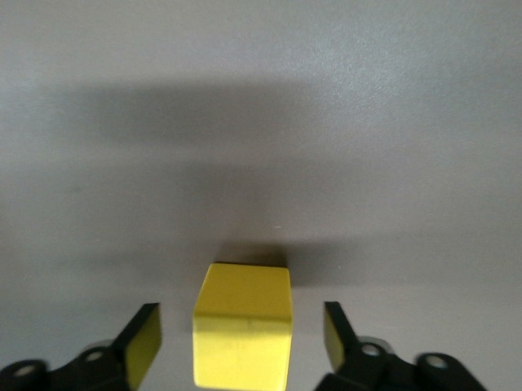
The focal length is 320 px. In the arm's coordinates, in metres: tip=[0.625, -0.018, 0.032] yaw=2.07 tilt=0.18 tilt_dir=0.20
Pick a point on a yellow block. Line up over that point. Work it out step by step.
Yellow block: pixel (241, 321)
Going straight down, the gripper lands at: (242, 311)
Error right in the image ~ 0.002 m
Error up in the image ~ 0.007 m, ignoring height (the point only appears below the landing spot because of the viewpoint)
Image right, in the arm's axes = (cos(yaw), sin(yaw)) = (cos(2.07), sin(2.07)) = (-0.479, 0.878)
Image up, in the arm's axes = (-sin(yaw), cos(yaw)) = (-0.878, -0.479)
Move = error right * image right + error up * image up = 0.002 * (-0.479, 0.878) + 0.007 * (-0.878, -0.479) = (-0.007, -0.002) m
New position = tip + move = (0.625, -0.018) + (-0.007, -0.002) = (0.618, -0.020) m
Distance to move = sqrt((-0.007)**2 + (-0.002)**2) = 0.007 m
Lined up already (within 0.02 m)? 0.007 < 0.02, so yes
